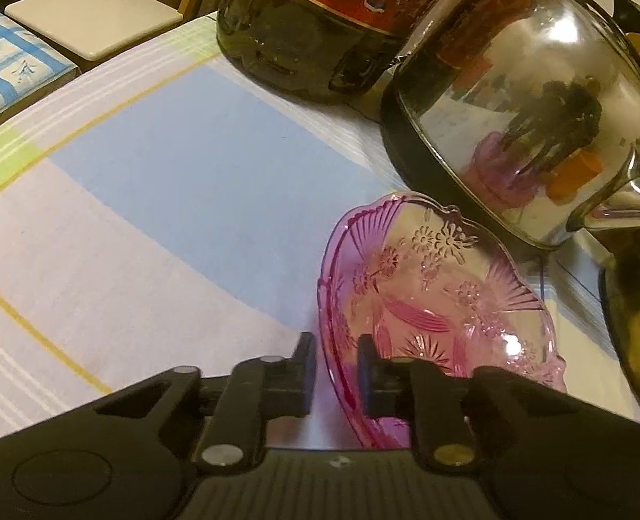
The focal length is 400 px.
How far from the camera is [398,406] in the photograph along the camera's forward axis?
9.5 centimetres

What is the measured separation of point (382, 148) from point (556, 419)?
281 mm

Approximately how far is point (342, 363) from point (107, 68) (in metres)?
0.240

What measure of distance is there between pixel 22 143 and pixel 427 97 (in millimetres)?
273

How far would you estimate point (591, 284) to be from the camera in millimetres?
377

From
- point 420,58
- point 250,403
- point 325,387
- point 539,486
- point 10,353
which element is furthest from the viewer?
point 420,58

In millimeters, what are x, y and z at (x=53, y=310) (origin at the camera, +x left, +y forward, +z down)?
(111, 137, 22)

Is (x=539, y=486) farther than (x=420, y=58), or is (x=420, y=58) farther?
(x=420, y=58)

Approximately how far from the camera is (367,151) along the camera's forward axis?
11.90 inches

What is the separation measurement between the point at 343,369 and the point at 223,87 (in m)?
0.219

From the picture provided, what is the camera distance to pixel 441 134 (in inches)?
10.74

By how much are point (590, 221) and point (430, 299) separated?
0.504 feet

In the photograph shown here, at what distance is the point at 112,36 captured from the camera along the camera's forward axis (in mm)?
743

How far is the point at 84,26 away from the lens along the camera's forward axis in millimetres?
715

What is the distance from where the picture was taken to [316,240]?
8.98 inches

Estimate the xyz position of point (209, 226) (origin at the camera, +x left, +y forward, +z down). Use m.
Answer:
(0.057, 0.198, -0.017)

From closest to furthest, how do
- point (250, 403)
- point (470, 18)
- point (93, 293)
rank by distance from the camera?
point (250, 403) → point (93, 293) → point (470, 18)

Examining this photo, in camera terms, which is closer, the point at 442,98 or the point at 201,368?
the point at 201,368

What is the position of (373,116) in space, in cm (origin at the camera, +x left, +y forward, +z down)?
(-4.7, 33.4, -12.8)

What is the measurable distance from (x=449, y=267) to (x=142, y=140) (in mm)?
204

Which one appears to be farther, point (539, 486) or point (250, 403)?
point (250, 403)

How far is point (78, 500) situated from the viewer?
1.73 inches

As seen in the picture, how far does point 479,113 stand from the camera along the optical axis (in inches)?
9.97
